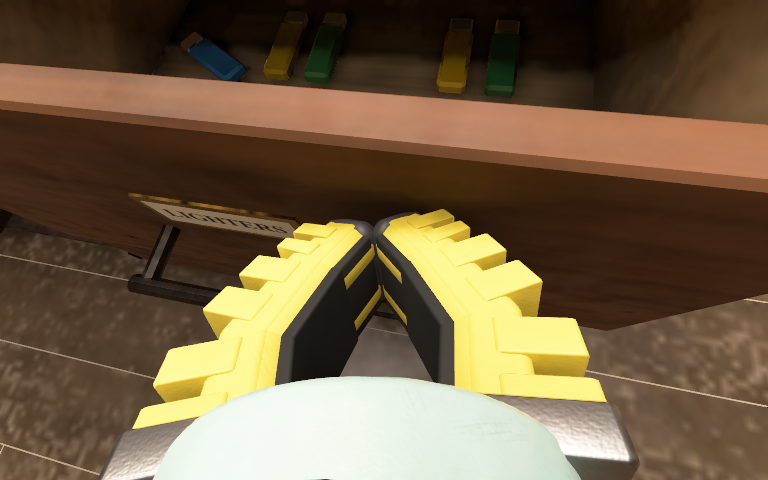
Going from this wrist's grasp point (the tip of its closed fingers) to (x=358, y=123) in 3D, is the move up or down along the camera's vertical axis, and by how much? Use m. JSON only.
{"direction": "up", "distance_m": 0.041}

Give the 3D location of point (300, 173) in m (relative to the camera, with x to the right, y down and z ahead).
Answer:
(-0.026, -0.021, 0.113)

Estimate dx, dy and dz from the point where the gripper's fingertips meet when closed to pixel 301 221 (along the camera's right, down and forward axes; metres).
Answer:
(-0.034, -0.019, 0.038)

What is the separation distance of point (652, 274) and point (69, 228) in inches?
15.15

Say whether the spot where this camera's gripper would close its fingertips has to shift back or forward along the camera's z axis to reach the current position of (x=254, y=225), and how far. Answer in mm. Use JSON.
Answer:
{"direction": "forward", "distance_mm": 52}

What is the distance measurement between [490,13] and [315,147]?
324 mm

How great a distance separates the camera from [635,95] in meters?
0.22

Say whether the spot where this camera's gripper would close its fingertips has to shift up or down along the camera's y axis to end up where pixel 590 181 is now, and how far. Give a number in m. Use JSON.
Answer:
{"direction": "up", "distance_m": 0.024}

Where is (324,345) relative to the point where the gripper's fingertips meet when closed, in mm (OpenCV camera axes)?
(-14, 17, -26)

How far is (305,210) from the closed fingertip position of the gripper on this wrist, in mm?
45

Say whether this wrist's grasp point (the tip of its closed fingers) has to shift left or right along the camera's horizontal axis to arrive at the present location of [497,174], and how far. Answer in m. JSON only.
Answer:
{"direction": "right", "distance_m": 0.031}

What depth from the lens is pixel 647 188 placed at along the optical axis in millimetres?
84

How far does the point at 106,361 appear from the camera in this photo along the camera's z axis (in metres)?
0.99

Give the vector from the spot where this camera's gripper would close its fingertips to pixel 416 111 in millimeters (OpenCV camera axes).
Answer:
(10, -44, -26)

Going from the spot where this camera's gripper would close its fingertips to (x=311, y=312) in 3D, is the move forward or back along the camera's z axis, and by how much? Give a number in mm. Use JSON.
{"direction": "back", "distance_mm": 33}

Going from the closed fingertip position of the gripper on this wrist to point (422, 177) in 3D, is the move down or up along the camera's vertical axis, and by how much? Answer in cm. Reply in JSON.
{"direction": "up", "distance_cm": 2.8}

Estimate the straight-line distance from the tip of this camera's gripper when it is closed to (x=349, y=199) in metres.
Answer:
0.03

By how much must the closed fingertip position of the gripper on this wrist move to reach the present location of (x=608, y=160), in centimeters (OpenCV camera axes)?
(5.3, -2.9, -3.6)

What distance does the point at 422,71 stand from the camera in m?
0.32

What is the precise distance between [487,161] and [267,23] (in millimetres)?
370
